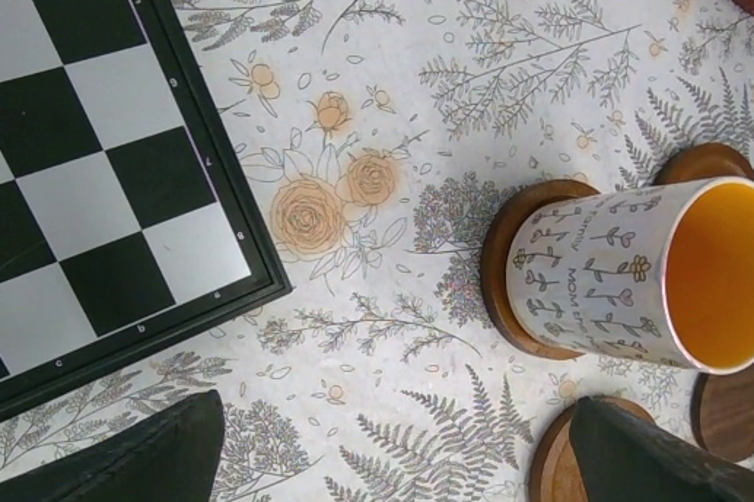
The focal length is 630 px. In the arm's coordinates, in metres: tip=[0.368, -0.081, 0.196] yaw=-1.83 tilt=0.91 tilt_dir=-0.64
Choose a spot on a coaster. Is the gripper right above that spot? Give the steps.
Coaster: pixel (498, 269)
Spot straight below the gripper: (246, 358)
Offset right in the image ≈ 0.141 m
Offset up in the image ≈ 0.047 m
Image right, in the arm's axes = (cos(yaw), sin(yaw)) = (cos(-1.83), sin(-1.83)) = (-0.256, -0.967)
Image up, in the arm's axes = (-sin(yaw), cos(yaw)) = (0.967, -0.256)
Move = offset right × image right + offset up × image up = 0.141 × (-0.256, -0.967) + 0.047 × (0.967, -0.256) = (0.009, -0.148) m
Goal = tip + move = (0.368, -0.081) + (0.009, -0.148) = (0.377, -0.229) m
Length of the move = √(0.009² + (-0.148)²) = 0.148 m
Lined up (within 0.02 m)? 0.148 ≥ 0.02, so no
